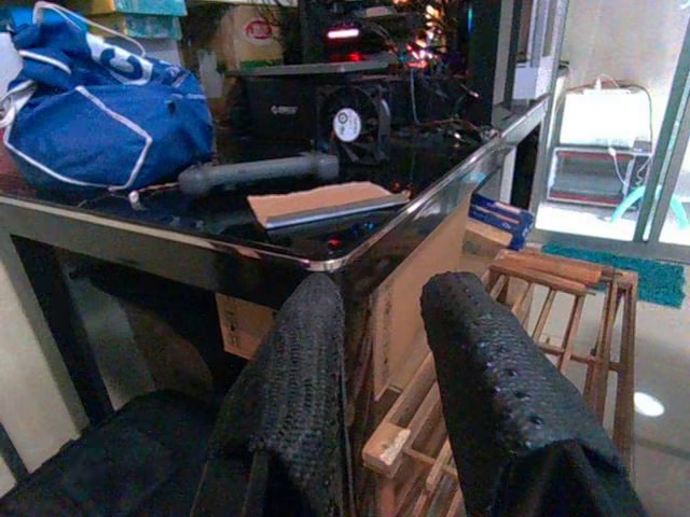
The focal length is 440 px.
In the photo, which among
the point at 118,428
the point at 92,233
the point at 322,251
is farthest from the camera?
the point at 118,428

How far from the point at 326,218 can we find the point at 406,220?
10.3cm

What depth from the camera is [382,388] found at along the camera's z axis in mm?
584

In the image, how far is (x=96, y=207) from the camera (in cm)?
53.7

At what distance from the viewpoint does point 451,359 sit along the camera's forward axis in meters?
0.07

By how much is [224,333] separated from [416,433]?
12.95 inches

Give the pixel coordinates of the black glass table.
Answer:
(325, 260)

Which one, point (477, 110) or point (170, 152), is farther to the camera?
point (477, 110)

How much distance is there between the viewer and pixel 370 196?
0.51 meters

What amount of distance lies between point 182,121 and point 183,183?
166 millimetres

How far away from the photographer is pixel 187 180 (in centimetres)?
50.9

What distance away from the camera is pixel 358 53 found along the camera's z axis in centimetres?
87.6

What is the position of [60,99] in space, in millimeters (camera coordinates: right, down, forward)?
(-379, -210, 576)

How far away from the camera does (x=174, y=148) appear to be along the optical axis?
619 millimetres

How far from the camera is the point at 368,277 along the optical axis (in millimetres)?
445

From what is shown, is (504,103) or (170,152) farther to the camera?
(504,103)

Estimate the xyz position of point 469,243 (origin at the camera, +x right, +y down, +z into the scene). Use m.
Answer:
(0.265, -0.029, 0.943)

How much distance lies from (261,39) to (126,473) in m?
0.86
